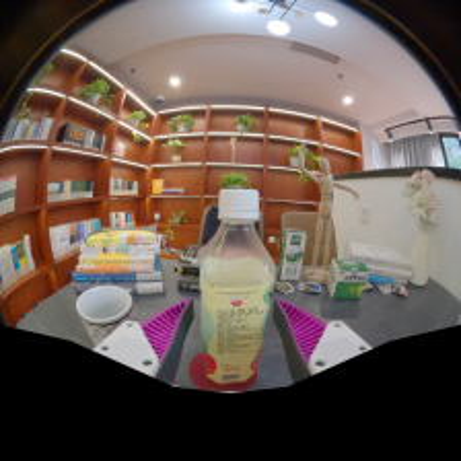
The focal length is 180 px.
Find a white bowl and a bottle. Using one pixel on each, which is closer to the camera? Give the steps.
White bowl: at (112, 303), depth: about 18.9 cm
Bottle: at (237, 274), depth: about 11.7 cm
Compare the depths: 11.7 < 18.9
Closer: bottle
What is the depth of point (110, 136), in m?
1.353
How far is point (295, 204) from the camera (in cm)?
246.8
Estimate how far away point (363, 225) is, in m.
0.869
